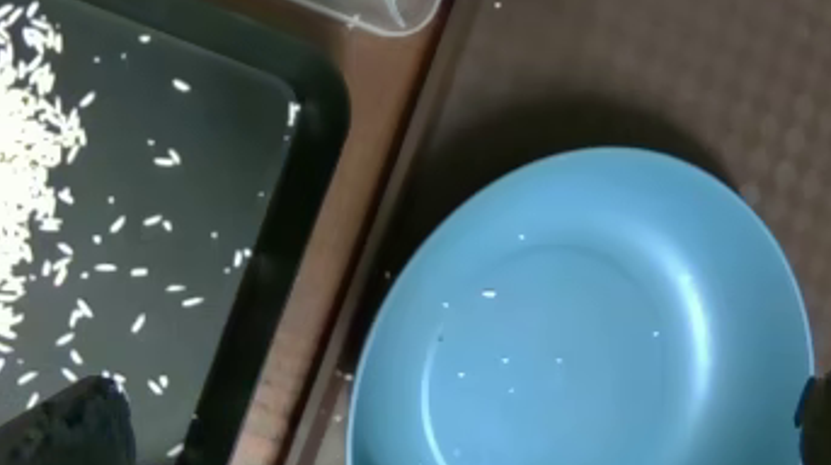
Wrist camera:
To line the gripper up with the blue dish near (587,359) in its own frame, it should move 2.1 in to the right and 6.4 in down.
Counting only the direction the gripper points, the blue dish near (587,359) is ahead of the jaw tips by 7.6 in.
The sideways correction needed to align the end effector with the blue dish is 2.1 in to the right.
